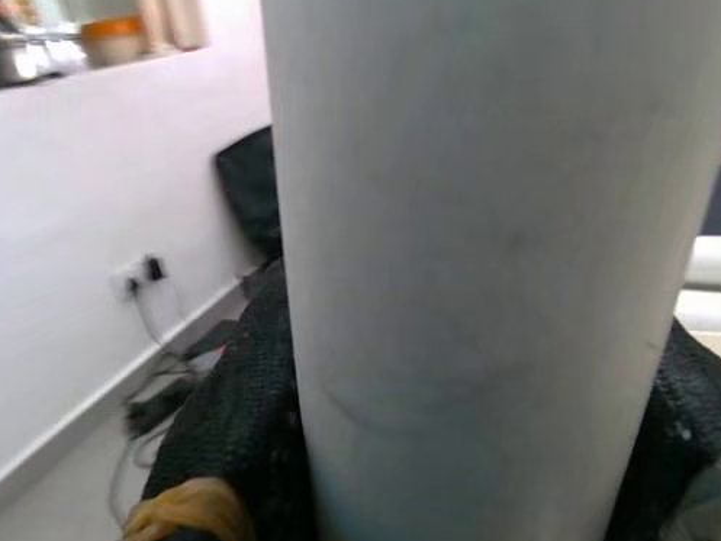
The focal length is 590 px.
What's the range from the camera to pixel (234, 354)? Close to 2.7 inches.
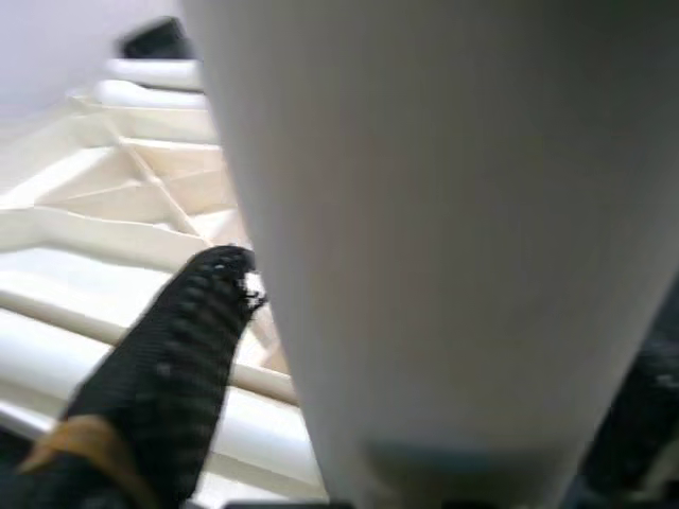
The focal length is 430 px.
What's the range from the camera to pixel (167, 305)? Close to 2.8 inches.
